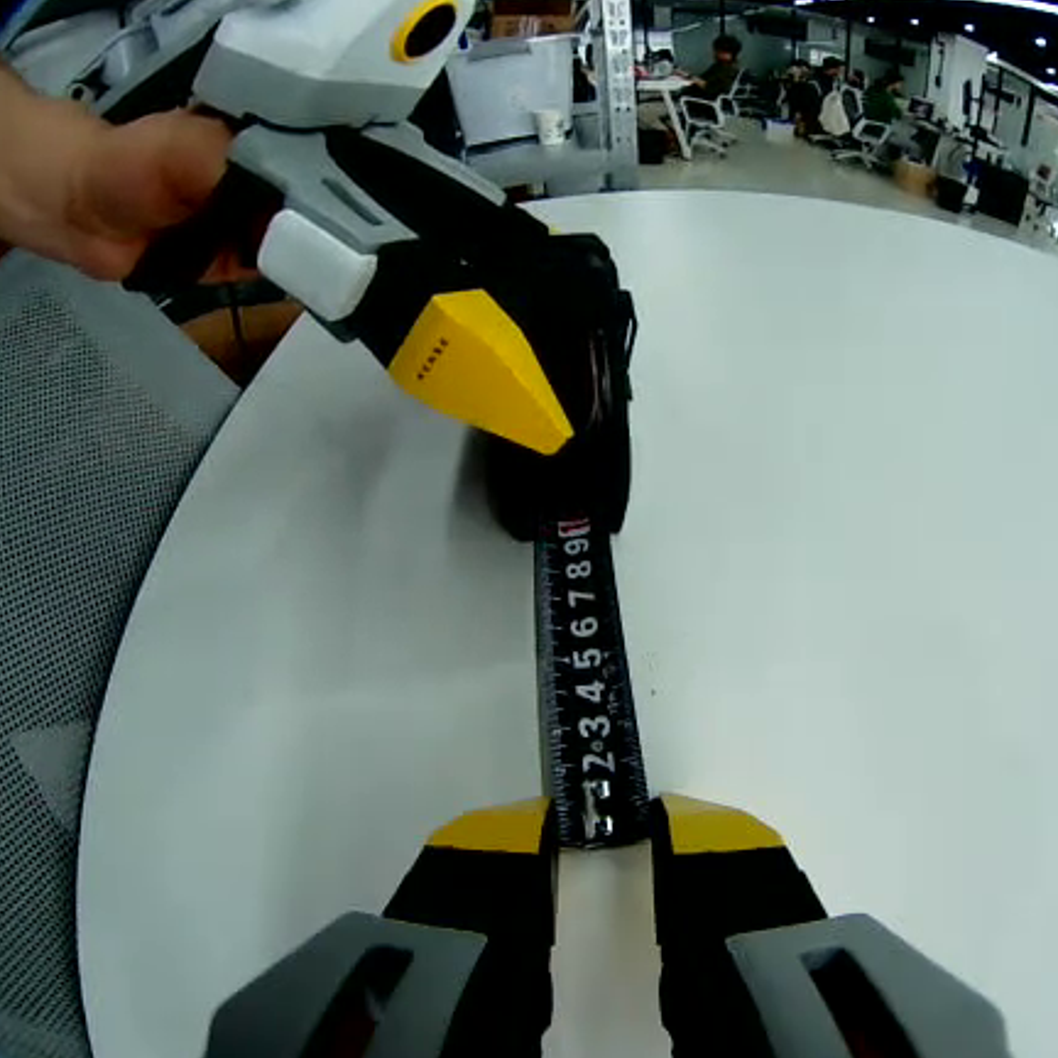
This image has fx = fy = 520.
Depth estimate for the tape measure at pixel (596, 775), please. Answer in m. About 0.116 m
Confirm or deny: the tape measure at pixel (596, 775) is wider than 0.01 m. Write 1 for yes and 0 for no. 1
